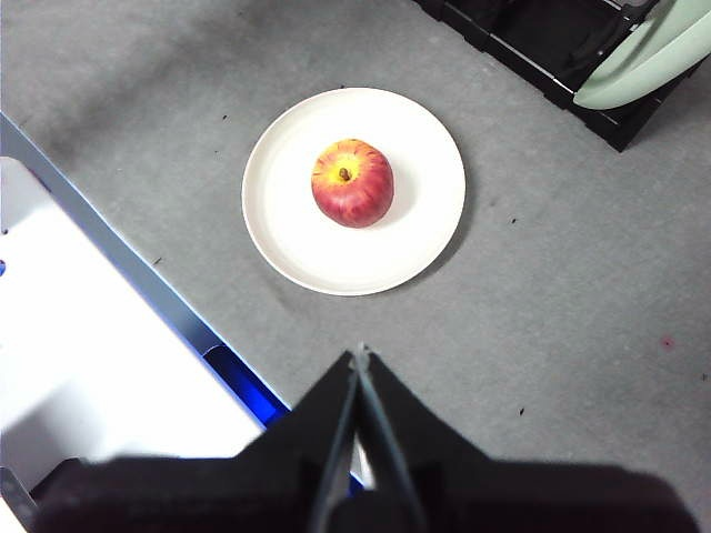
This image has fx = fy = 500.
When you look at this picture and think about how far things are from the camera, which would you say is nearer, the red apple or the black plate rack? Going with the red apple.
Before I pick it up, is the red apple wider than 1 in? yes
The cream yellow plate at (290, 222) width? Probably around 7.9 in.
